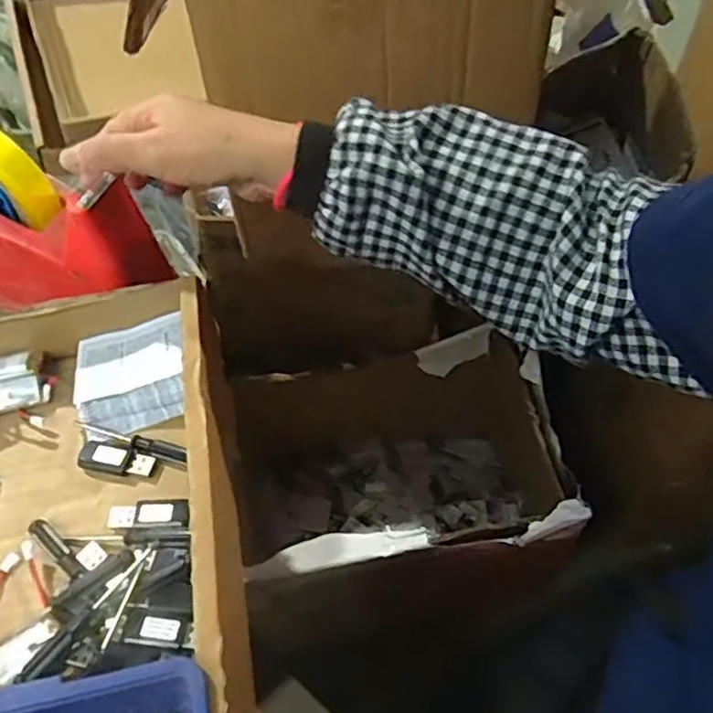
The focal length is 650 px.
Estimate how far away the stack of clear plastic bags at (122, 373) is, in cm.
41.1
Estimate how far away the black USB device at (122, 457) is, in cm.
38.7
